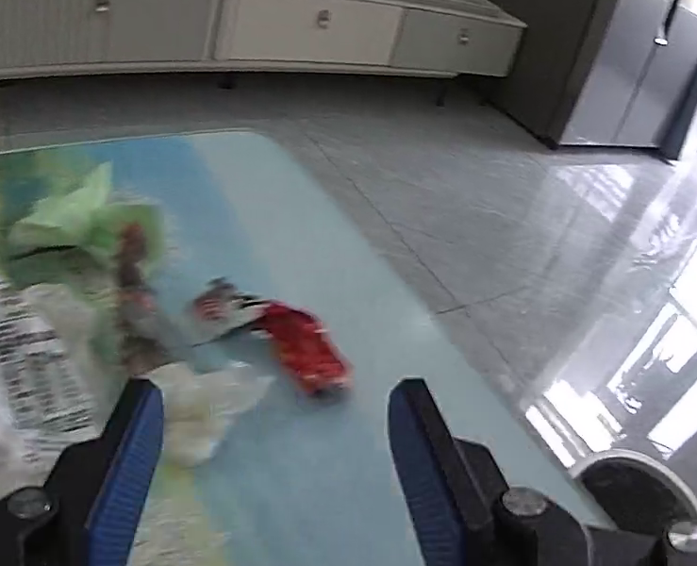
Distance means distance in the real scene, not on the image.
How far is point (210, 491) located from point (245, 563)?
0.134 ft

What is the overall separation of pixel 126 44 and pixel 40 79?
36.1 cm

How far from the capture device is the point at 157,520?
0.240 meters

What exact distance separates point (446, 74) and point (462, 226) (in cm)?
78.8

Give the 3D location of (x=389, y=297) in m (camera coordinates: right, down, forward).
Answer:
(0.028, 0.010, 0.405)

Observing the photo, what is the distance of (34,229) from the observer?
0.993 feet

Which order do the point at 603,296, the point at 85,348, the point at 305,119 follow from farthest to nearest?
the point at 305,119 → the point at 603,296 → the point at 85,348

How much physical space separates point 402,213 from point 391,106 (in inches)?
26.73

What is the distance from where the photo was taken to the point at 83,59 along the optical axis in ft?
4.138

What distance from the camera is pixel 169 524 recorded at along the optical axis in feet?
0.787

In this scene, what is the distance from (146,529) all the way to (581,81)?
203.7cm

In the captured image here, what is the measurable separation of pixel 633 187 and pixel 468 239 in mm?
1109

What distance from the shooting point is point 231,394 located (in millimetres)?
273

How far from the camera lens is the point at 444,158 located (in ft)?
5.669

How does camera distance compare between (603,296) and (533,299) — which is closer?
(533,299)

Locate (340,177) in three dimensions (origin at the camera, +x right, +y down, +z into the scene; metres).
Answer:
(-0.020, -0.266, 1.457)

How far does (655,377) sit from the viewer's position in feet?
3.974

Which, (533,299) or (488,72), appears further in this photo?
(488,72)

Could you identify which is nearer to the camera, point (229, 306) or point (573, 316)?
point (229, 306)

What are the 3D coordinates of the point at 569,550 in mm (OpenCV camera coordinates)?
(31, 37, 70)

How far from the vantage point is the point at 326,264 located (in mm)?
413

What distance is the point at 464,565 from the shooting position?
0.074m

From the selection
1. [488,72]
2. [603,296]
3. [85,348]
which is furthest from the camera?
[488,72]
